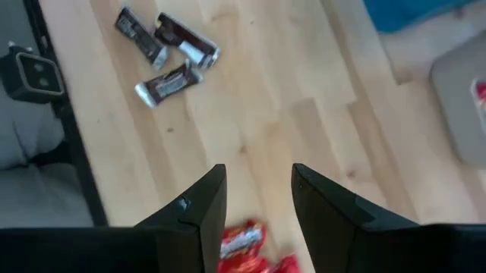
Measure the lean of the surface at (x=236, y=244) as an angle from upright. 75 degrees
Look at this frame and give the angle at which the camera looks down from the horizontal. 84 degrees
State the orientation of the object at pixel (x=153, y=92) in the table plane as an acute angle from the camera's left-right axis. 28 degrees
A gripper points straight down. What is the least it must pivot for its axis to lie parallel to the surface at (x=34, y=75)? 6 degrees
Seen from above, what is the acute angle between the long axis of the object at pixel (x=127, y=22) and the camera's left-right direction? 46 degrees
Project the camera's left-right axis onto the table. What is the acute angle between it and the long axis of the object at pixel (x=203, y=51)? 36 degrees
